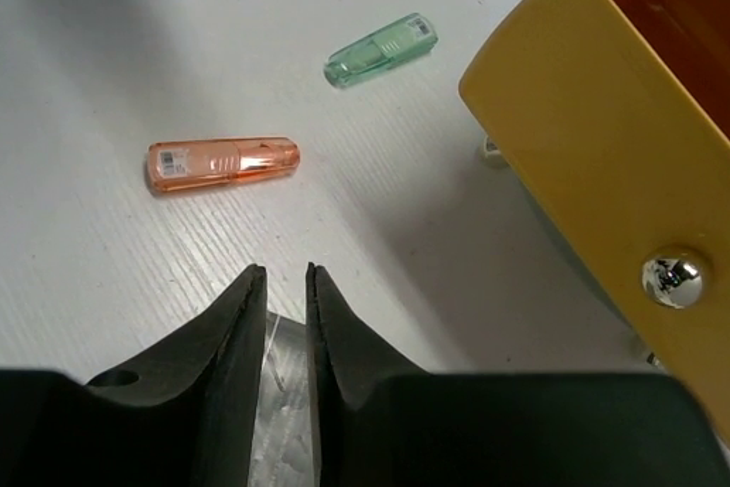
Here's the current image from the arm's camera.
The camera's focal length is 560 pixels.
how far to the orange highlighter seen at (x=181, y=166) from the fingertips
A rough figure will do.

about 6 inches

How far do the fingertips need to slide left or right to match up with the small metal knob seen at (x=674, y=276)? A rough figure will do.

5 inches to the right

how far in front of the tool tip is the small metal knob seen at (x=674, y=276), along the approach
A rough figure will do.

about 1 inch

